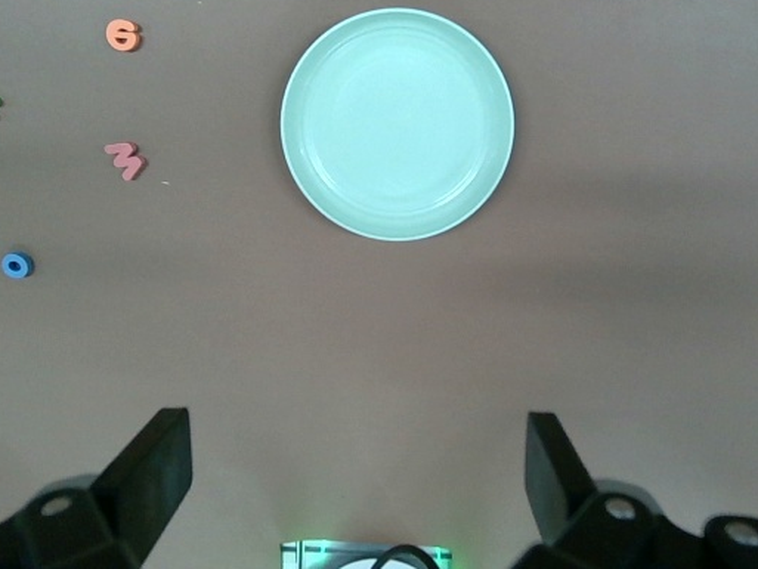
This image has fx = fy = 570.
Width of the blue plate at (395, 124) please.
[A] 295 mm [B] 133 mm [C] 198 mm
[C] 198 mm
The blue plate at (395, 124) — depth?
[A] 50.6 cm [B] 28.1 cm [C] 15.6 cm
[A] 50.6 cm
